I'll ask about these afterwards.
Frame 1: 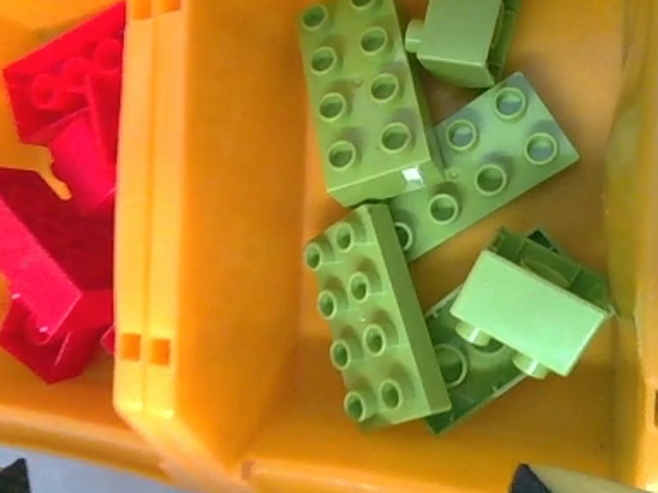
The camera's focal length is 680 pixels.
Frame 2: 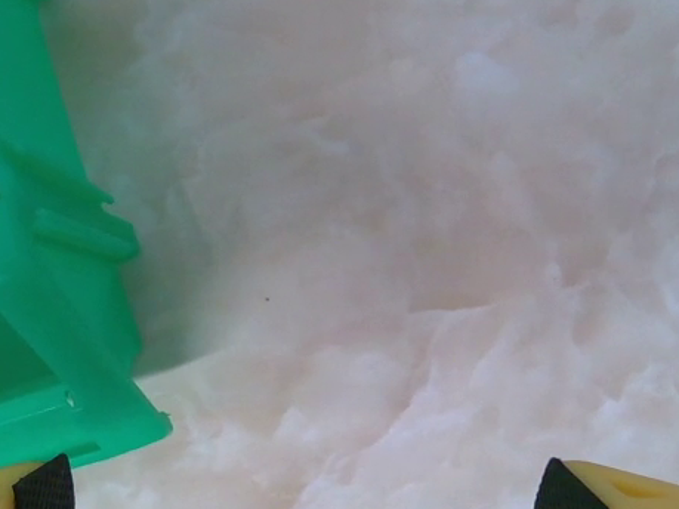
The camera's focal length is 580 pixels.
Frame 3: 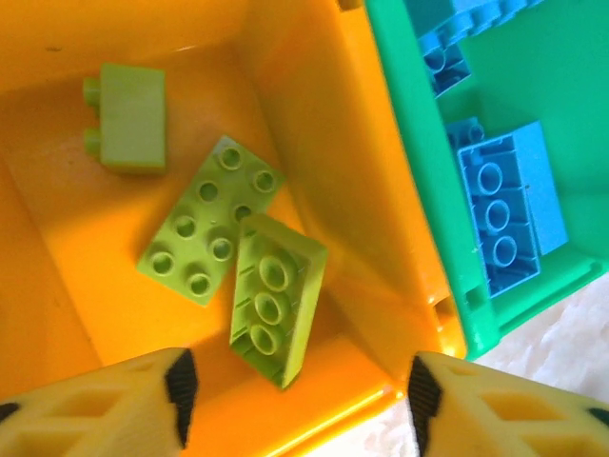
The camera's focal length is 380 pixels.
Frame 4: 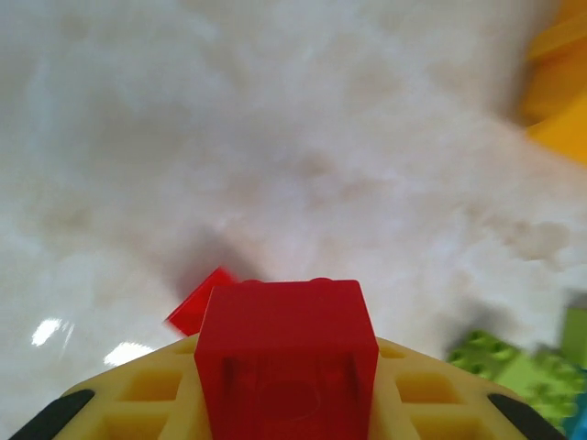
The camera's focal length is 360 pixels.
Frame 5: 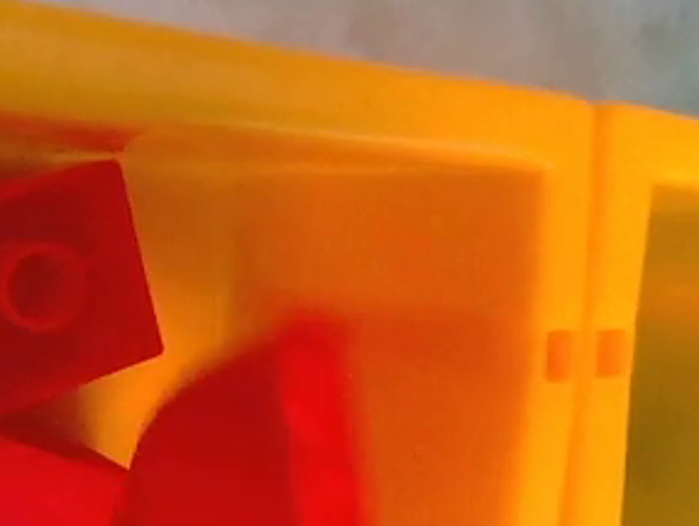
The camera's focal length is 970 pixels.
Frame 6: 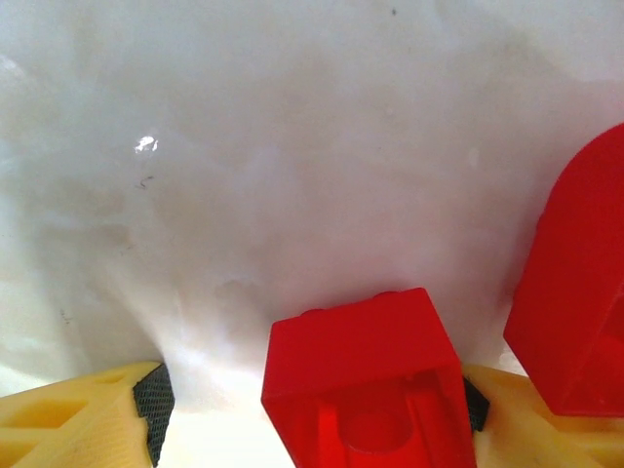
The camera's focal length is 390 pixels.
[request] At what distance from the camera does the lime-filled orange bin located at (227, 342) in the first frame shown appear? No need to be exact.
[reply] Approximately 19 cm
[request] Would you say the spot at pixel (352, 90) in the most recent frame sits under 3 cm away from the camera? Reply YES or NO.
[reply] NO
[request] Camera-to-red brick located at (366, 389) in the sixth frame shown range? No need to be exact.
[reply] Approximately 6 cm
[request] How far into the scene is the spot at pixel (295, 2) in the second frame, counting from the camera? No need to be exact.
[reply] Approximately 18 cm
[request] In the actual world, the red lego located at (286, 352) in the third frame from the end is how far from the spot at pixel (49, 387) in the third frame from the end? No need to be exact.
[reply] Approximately 15 cm
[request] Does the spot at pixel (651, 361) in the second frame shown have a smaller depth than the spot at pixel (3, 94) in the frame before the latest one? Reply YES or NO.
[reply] NO
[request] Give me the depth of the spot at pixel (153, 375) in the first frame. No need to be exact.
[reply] Approximately 17 cm
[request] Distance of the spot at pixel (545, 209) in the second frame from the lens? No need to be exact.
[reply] Approximately 17 cm
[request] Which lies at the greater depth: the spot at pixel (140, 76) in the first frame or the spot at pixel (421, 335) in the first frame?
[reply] The spot at pixel (421, 335) in the first frame
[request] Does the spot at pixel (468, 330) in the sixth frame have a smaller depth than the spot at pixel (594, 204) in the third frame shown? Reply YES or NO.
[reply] YES
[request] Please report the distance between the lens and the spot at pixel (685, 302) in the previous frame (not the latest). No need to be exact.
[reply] Approximately 24 cm
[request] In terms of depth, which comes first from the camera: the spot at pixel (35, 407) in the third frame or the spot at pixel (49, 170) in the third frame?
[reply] The spot at pixel (35, 407) in the third frame
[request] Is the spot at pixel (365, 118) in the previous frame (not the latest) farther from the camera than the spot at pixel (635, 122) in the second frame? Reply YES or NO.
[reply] NO
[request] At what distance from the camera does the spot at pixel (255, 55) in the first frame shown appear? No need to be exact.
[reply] Approximately 20 cm
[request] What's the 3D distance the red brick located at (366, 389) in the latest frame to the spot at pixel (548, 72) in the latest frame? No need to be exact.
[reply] Approximately 6 cm
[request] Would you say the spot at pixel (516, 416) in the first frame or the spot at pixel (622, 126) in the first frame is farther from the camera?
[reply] The spot at pixel (516, 416) in the first frame
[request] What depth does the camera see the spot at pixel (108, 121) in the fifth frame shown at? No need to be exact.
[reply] Approximately 9 cm
